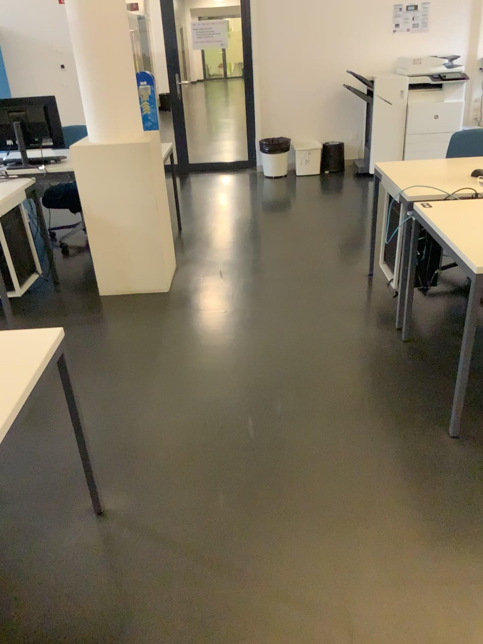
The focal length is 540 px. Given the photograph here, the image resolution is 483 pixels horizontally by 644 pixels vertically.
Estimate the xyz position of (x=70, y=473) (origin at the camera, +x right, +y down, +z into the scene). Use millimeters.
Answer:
(-652, 606, 2064)

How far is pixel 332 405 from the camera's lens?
2.37m

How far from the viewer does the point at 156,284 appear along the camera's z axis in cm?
357

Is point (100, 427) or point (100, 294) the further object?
point (100, 294)

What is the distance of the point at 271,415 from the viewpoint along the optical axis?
234cm

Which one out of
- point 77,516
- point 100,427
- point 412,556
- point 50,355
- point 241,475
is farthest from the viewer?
point 100,427

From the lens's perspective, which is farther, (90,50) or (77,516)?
(90,50)

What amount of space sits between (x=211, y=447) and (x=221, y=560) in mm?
539

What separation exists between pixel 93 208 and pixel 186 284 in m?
0.78

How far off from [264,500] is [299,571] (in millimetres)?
307

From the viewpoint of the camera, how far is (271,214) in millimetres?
4973

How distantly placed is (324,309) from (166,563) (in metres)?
1.88

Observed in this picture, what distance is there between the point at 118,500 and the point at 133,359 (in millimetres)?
984

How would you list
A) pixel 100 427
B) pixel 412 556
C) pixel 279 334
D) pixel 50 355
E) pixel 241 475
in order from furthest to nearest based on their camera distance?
pixel 279 334
pixel 100 427
pixel 241 475
pixel 412 556
pixel 50 355

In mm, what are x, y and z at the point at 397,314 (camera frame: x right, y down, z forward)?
(838, -3, 2869)

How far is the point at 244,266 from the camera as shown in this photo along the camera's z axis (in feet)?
12.7

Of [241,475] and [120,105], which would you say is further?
[120,105]

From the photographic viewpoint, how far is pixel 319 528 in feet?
5.82

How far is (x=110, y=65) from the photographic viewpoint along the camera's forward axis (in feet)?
10.1

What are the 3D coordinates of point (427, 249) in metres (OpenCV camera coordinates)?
(0.96, -0.34, 2.77)

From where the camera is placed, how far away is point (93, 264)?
11.6 feet

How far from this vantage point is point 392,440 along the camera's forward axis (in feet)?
7.02

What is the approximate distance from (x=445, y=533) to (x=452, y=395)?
0.63 m
